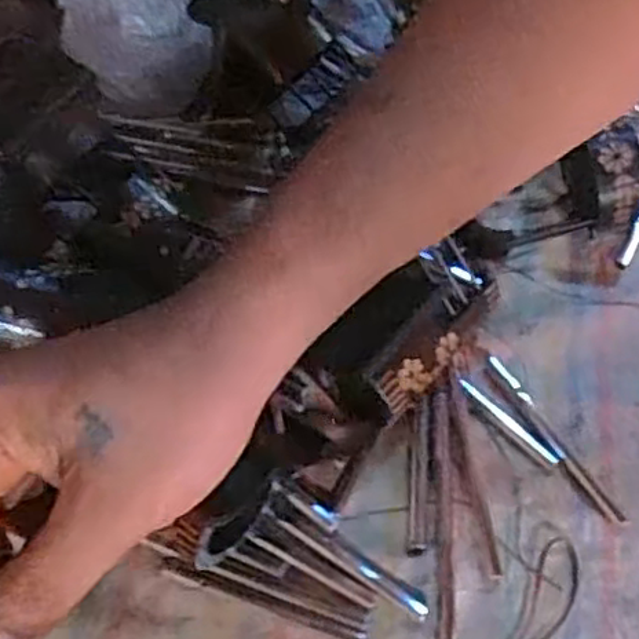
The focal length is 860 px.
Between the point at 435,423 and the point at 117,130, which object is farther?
the point at 117,130

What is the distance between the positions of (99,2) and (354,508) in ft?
1.134

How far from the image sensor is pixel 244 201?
0.559 meters

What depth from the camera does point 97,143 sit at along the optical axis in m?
0.554

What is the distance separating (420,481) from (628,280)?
0.194 meters

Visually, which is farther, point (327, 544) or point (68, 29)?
point (68, 29)

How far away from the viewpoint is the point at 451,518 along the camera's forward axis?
18.59 inches

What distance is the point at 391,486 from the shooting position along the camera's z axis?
48.3 cm

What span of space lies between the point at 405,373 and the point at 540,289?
13.5cm

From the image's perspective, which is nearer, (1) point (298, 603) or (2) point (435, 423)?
(1) point (298, 603)

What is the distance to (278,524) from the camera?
0.472 meters

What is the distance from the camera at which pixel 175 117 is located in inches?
22.24

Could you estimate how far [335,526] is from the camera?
0.472 metres

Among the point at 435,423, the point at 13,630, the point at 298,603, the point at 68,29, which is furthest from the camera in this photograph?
the point at 68,29

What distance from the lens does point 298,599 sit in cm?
45.2

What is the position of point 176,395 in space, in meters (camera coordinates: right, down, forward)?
(-0.041, 0.022, 0.254)

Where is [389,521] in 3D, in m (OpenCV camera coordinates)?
(0.039, 0.111, 0.473)

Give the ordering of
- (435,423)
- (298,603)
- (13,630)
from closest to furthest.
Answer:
(13,630) → (298,603) → (435,423)

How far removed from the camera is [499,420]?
19.66 inches

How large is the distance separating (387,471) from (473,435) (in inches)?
2.12

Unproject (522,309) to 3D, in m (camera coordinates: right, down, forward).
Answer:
(0.127, -0.006, 0.529)

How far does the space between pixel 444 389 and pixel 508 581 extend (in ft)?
0.368

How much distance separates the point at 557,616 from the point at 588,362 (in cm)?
15.2
